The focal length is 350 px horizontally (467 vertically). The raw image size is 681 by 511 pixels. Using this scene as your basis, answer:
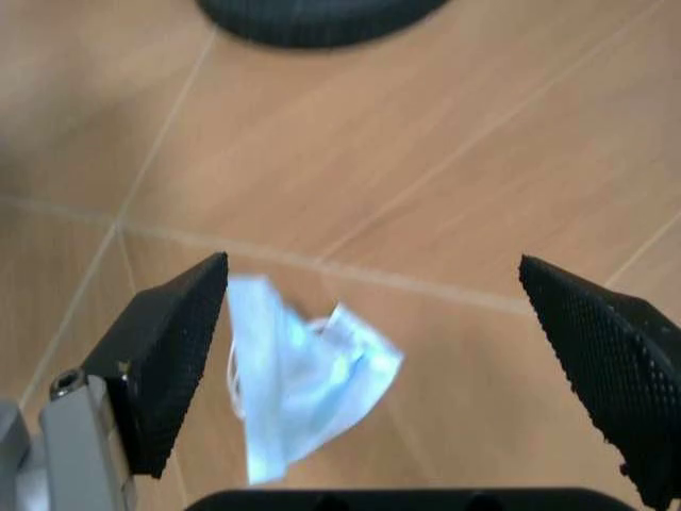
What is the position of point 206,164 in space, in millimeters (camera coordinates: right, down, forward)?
(-136, -72, 358)

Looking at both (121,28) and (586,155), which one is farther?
(121,28)

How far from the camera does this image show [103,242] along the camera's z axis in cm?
32.9

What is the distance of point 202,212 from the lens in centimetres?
33.3

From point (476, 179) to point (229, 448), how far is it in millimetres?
271

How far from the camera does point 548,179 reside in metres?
0.312

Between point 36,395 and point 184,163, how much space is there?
199 mm

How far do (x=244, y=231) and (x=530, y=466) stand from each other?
0.867 feet

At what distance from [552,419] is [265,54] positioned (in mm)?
407

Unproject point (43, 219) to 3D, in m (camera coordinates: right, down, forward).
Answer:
(-0.300, -0.028, 0.347)

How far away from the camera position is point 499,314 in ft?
0.873

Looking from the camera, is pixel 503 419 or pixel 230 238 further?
pixel 230 238

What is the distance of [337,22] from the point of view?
0.385 m

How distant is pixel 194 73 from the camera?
0.421m

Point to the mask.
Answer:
(303,373)

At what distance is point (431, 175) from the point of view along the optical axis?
12.81 inches

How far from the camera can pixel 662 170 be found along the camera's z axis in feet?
0.999

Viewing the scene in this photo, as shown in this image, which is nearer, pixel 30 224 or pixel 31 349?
pixel 31 349
